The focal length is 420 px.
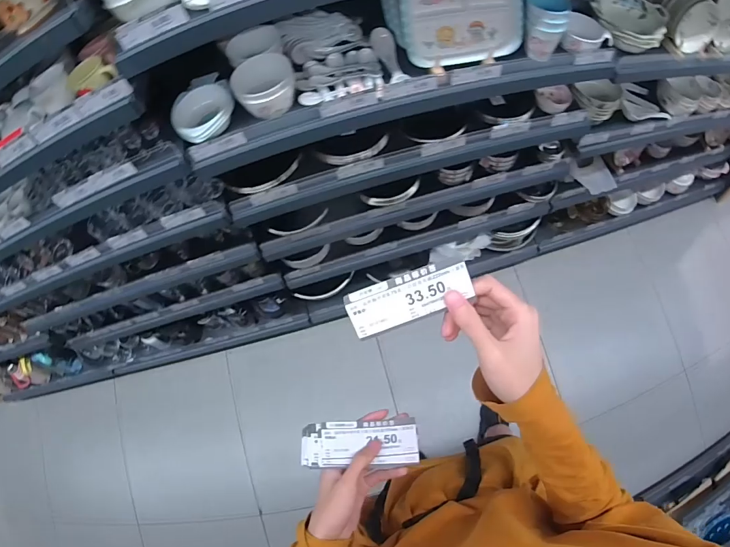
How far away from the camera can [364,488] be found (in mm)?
412

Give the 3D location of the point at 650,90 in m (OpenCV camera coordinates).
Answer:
(0.940, -0.597, 1.033)

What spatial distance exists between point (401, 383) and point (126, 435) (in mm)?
1241

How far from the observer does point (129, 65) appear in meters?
0.46

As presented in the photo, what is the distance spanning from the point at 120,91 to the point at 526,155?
0.98m

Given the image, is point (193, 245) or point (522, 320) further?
point (193, 245)

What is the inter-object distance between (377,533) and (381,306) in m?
0.37

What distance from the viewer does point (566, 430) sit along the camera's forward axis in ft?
1.04

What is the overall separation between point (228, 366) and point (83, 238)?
0.85m

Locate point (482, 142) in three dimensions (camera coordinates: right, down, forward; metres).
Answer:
(0.265, -0.293, 0.877)

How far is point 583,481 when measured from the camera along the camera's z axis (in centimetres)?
32.1

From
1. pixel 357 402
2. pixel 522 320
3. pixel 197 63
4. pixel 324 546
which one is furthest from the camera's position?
pixel 357 402

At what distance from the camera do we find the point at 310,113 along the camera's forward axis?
0.68m

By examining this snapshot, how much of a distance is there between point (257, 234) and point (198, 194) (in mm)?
224

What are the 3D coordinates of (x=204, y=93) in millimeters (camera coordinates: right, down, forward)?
(-299, -339, 691)

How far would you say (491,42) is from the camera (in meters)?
0.68

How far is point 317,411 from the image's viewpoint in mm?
1494

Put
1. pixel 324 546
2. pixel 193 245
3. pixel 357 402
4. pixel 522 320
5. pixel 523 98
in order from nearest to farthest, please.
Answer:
1. pixel 522 320
2. pixel 324 546
3. pixel 523 98
4. pixel 193 245
5. pixel 357 402

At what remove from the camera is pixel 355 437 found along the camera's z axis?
0.41m

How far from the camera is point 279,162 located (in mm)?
886

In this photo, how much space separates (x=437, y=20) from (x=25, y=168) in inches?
34.32

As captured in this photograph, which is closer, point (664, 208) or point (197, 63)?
point (197, 63)

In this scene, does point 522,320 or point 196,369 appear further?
point 196,369
